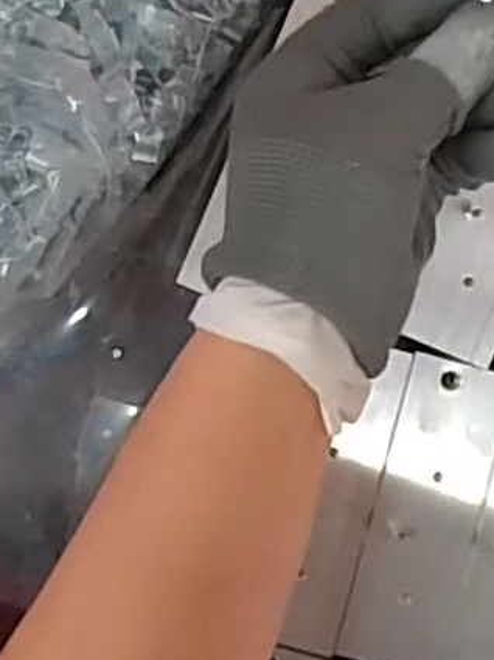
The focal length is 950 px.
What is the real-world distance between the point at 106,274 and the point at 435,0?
0.18m

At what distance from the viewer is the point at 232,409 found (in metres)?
0.27

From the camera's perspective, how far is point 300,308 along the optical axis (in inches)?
10.43

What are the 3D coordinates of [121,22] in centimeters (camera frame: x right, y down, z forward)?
(-4.6, -11.4, 34.7)

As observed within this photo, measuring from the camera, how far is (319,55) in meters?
0.29

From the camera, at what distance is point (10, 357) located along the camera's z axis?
404mm

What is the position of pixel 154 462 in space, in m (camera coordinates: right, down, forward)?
(-0.027, 0.038, 0.277)

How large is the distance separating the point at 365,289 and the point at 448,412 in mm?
119

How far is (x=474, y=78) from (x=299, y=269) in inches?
3.22

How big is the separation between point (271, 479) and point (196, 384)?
35 mm

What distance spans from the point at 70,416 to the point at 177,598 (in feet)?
0.53

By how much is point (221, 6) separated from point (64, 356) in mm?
160

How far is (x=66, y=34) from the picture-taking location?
359 mm

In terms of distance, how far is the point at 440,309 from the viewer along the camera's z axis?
0.38 m

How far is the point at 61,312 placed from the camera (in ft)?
1.33

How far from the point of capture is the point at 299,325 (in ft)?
0.87

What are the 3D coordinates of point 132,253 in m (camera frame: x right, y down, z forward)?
(-0.048, -0.032, 0.397)

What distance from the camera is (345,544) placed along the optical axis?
1.255 feet
